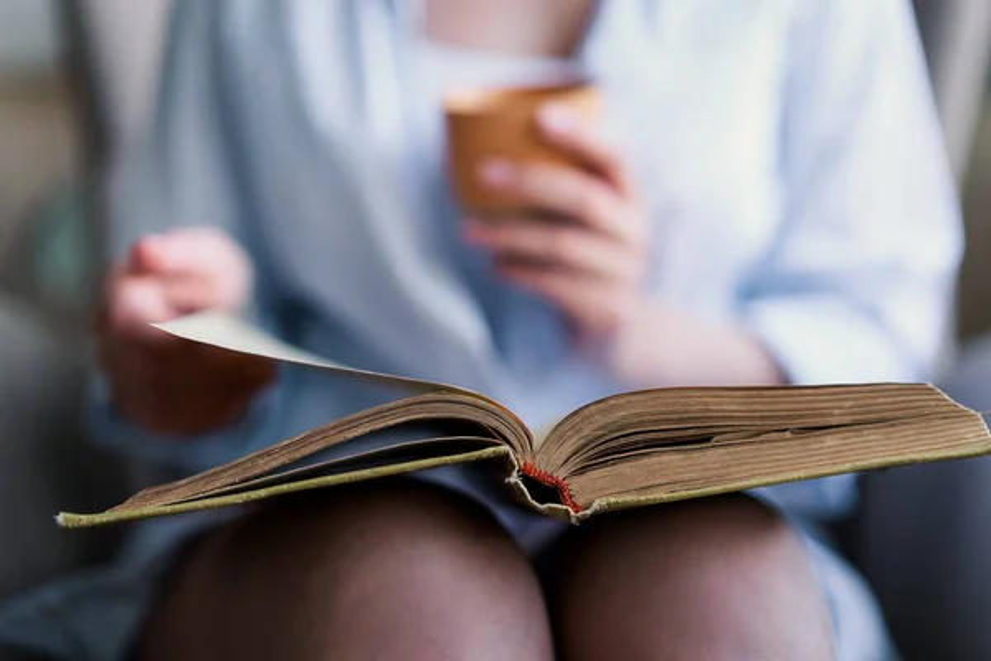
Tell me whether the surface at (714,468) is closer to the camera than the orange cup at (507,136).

yes

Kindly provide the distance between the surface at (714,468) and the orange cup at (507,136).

23 centimetres

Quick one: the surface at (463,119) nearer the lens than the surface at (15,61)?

yes

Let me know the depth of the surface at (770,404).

58 centimetres

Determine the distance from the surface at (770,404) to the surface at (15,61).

51 centimetres

